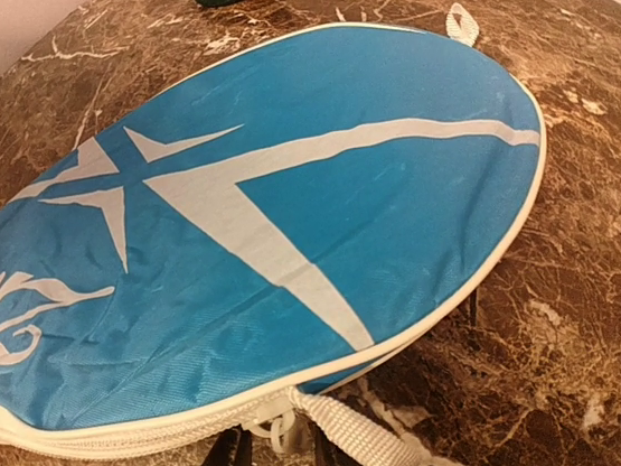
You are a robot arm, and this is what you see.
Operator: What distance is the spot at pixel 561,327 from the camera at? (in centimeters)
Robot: 13 cm.
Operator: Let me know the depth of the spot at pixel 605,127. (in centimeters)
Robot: 17 cm.
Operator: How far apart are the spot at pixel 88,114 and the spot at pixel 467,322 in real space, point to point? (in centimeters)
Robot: 31 cm.
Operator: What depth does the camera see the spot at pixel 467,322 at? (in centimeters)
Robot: 14 cm.
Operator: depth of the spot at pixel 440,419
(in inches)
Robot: 5 in.
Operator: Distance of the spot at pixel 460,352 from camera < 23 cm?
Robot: Yep.
